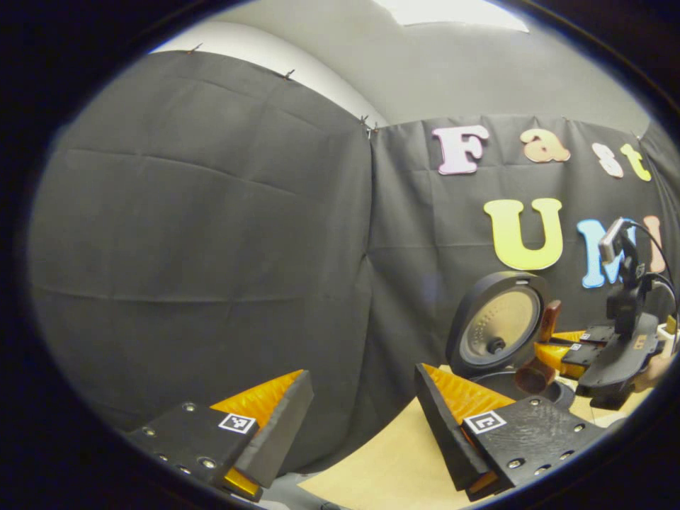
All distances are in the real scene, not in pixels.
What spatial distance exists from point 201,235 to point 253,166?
0.33 m

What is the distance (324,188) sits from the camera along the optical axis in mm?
942

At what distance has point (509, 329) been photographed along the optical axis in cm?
37.8

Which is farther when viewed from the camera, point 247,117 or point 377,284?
point 377,284

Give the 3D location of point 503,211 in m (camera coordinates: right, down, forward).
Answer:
(0.689, -0.214, 0.758)

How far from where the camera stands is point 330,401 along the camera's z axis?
78.0 cm

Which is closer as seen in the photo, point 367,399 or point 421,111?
point 367,399

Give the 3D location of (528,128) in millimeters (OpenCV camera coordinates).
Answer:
(984, -792, 702)

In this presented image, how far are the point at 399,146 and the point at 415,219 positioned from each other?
1.794 ft

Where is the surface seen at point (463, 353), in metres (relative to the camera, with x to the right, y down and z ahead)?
(0.264, 0.246, 0.396)

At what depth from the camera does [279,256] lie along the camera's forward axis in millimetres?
752

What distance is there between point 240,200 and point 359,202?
0.61m

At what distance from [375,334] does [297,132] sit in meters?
1.10

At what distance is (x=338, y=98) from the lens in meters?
1.80

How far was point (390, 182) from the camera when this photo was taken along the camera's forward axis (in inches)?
43.40

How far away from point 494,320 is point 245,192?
796 millimetres

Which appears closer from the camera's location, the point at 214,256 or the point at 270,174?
the point at 214,256

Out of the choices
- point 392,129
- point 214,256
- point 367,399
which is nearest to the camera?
point 214,256

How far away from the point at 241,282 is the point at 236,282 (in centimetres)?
1.4

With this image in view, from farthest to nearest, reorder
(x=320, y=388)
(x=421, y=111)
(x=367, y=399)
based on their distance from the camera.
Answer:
(x=421, y=111), (x=367, y=399), (x=320, y=388)

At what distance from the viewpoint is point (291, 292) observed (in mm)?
766

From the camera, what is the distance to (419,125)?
1083 millimetres

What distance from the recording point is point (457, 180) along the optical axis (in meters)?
0.91
